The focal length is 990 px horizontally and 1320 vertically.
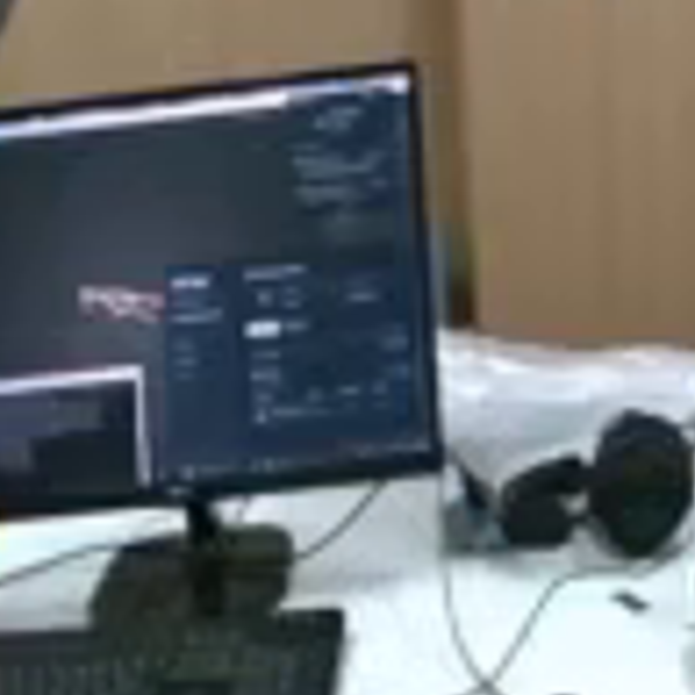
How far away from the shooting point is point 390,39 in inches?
107.18

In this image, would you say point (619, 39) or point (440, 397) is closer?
point (440, 397)

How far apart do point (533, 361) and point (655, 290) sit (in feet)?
5.228

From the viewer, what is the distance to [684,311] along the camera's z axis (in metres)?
2.632

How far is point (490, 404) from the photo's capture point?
1092 mm

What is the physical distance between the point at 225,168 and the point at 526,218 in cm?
163.8

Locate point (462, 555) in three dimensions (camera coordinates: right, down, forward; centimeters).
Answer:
(12.5, 16.7, 108.3)

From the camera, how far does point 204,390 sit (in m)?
1.045

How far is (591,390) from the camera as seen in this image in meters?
1.136

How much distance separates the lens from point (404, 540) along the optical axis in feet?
3.712

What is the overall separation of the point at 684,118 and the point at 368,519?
1.732 m

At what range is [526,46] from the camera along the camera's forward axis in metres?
2.493

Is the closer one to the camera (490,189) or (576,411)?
(576,411)

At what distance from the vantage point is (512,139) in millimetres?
2523

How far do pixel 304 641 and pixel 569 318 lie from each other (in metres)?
1.807

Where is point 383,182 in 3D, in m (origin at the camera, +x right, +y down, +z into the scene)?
(0.038, -0.132, 1.029)

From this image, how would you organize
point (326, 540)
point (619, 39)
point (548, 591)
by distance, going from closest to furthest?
1. point (548, 591)
2. point (326, 540)
3. point (619, 39)

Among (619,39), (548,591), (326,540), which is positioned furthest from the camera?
(619,39)

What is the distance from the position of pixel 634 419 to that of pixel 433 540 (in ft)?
0.805

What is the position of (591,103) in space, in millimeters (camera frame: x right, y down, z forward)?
(644, -484, 2530)

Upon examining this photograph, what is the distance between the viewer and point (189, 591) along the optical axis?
104.4cm

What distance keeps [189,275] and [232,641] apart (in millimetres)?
284

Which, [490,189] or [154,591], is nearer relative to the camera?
[154,591]
